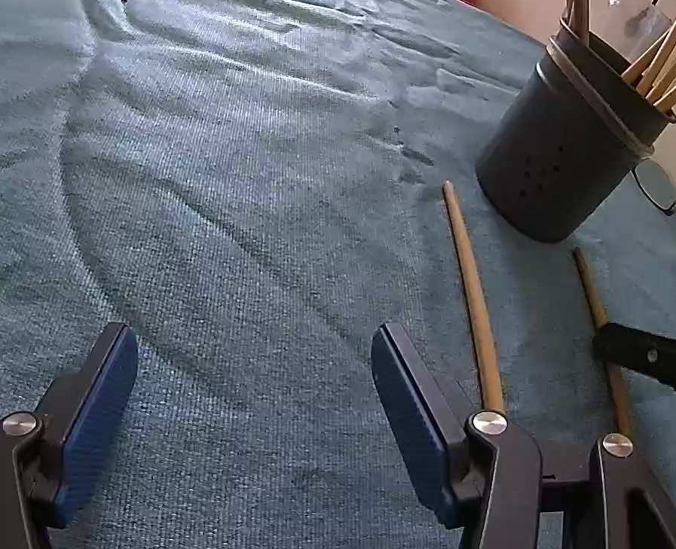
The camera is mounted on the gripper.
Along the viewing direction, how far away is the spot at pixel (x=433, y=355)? 0.170 meters
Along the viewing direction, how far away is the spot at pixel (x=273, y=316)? 0.152 meters
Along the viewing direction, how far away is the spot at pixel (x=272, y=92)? 0.223 meters
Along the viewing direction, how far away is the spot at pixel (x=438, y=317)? 0.181 meters
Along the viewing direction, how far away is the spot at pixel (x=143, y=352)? 0.127 meters
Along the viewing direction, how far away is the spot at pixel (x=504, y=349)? 0.186 meters
